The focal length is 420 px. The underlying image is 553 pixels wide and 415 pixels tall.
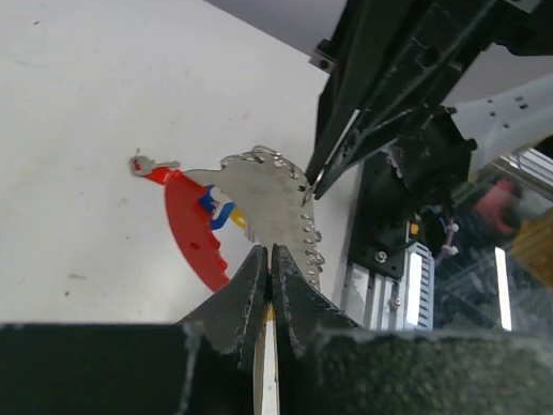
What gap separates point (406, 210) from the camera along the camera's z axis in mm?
500

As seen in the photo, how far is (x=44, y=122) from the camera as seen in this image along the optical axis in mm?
425

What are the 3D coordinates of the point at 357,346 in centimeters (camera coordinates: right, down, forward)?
(0.6, 1.1, 3.3)

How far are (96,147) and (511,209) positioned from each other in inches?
24.34

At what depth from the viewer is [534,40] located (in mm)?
281

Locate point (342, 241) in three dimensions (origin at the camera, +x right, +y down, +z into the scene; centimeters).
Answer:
(7.8, 4.0, 49.7)

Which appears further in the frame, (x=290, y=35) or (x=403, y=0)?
(x=290, y=35)

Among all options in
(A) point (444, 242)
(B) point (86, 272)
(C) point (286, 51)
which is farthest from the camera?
(C) point (286, 51)

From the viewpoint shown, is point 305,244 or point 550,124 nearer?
point 305,244

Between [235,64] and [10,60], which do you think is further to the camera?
[235,64]

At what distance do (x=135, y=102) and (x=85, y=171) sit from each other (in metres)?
0.117

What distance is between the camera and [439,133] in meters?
0.433

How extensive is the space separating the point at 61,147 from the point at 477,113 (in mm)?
427

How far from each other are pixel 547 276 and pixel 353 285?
34.1 cm

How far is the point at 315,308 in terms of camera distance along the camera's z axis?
0.292ft

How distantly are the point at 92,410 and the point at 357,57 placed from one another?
188 millimetres

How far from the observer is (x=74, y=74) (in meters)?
0.474

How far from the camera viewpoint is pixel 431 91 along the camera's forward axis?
0.220 metres

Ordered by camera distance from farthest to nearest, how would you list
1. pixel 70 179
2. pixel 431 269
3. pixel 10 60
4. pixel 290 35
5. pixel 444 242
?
pixel 290 35 > pixel 444 242 > pixel 431 269 > pixel 10 60 > pixel 70 179

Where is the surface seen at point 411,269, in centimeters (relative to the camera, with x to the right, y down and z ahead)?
(16.5, 7.5, 51.5)

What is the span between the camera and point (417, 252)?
21.12 inches

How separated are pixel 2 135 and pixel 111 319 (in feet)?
0.702

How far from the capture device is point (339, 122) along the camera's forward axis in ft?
0.635
